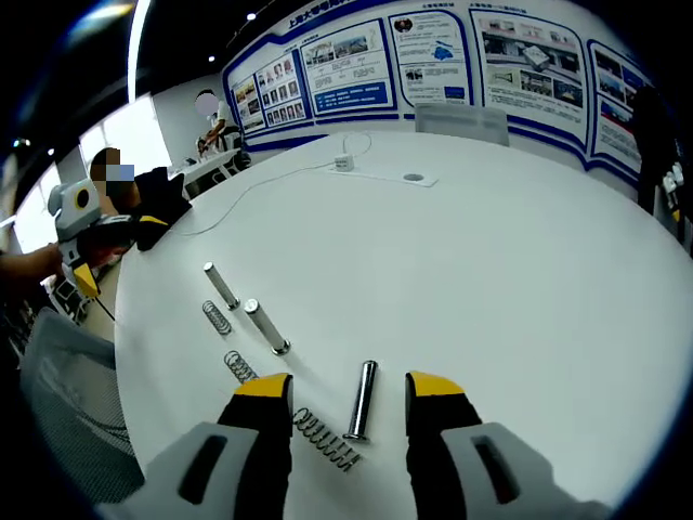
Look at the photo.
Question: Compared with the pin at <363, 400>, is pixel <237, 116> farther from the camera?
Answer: yes

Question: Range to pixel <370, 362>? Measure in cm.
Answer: I'd estimate 15.1 cm.

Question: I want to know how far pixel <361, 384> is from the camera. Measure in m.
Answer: It's about 0.140 m away.

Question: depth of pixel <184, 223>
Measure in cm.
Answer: Roughly 48.6 cm.

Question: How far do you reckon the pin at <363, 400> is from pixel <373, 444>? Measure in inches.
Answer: Approximately 1.3 in.

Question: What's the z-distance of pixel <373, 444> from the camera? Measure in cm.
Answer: It's roughly 11.4 cm from the lens.

